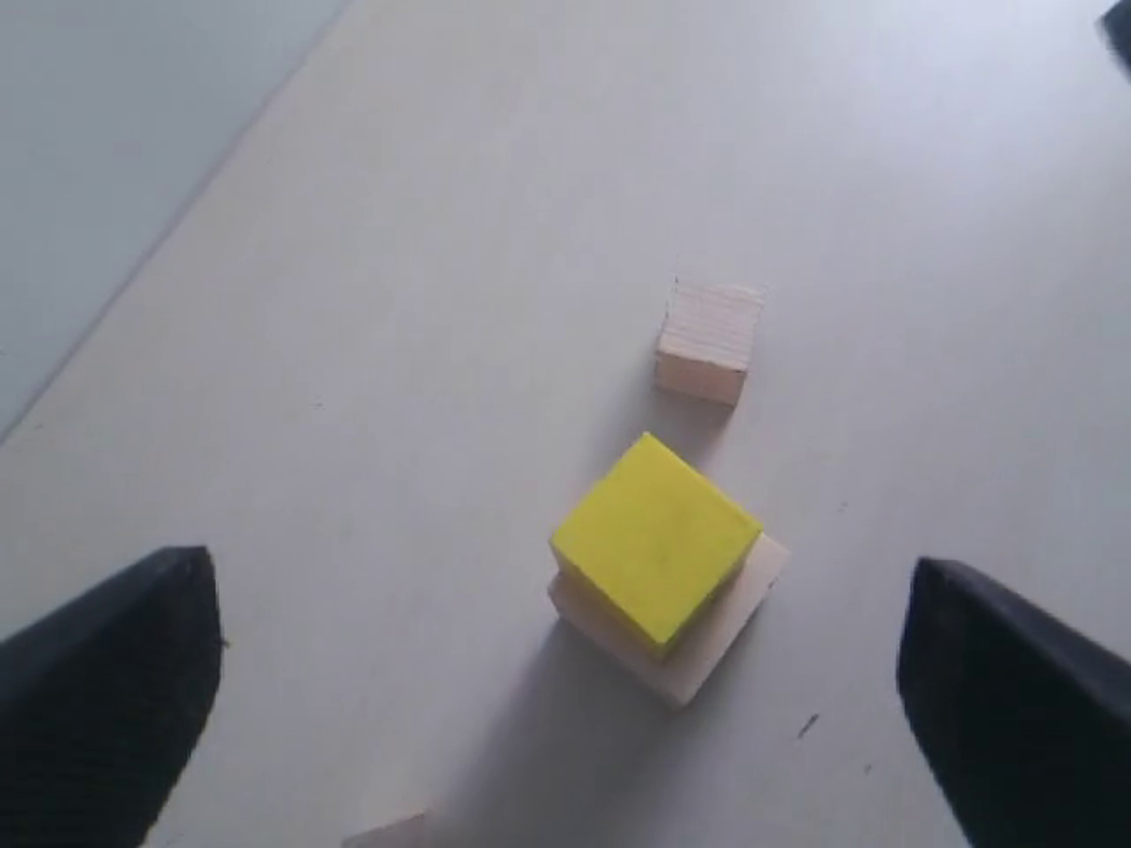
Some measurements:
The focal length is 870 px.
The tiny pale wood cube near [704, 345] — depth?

46.5 centimeters, roughly.

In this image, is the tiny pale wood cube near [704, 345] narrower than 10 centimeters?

yes

